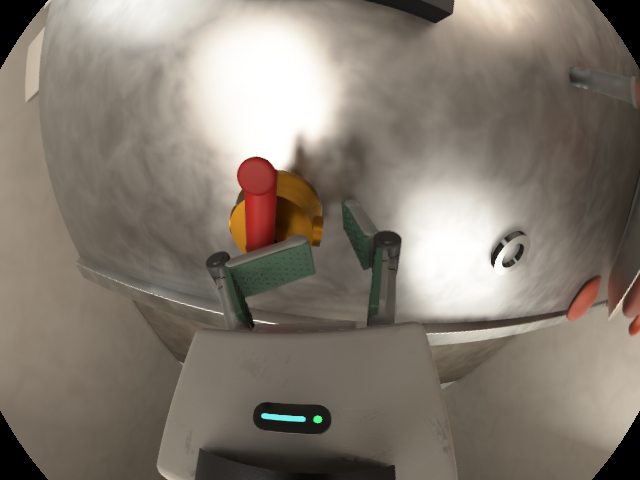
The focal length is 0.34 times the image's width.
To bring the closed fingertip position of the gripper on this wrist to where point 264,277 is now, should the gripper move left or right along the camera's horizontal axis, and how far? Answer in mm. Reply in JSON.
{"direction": "left", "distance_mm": 30}

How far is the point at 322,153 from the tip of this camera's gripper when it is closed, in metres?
0.06

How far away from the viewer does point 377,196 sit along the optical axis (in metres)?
0.19

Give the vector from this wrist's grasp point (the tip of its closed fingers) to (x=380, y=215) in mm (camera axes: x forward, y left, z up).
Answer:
(41, -58, 12)

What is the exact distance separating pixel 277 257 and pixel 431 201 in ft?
0.51

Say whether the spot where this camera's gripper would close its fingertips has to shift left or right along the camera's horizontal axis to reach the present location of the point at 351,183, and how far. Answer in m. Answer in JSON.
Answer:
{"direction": "right", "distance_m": 0.029}

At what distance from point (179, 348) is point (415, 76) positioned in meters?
3.64

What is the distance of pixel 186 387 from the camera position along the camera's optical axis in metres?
0.04

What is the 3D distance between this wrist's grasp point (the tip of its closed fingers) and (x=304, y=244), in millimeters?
41

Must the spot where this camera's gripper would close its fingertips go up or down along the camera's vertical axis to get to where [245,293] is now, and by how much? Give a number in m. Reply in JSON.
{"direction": "down", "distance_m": 0.043}

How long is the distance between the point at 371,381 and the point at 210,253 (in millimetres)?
236

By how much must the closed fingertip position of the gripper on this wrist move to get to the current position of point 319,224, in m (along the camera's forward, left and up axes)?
(0.012, -0.001, 0.001)

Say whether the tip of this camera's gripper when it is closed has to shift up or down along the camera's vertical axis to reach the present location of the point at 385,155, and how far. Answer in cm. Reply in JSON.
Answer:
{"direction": "up", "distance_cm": 5.8}

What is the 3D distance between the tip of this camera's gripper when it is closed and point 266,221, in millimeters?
50

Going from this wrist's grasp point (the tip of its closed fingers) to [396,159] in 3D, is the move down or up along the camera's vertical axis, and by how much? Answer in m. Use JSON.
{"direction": "up", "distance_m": 0.056}

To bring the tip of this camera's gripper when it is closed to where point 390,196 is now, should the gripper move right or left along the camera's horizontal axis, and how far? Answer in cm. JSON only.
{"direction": "right", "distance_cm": 6.5}

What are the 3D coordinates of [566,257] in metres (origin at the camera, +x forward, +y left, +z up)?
(0.224, -0.474, -0.034)

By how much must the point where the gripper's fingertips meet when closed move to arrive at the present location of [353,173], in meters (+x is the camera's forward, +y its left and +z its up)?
(0.019, -0.030, 0.044)

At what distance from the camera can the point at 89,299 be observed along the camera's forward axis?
1.17 metres

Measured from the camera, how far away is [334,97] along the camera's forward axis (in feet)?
0.46
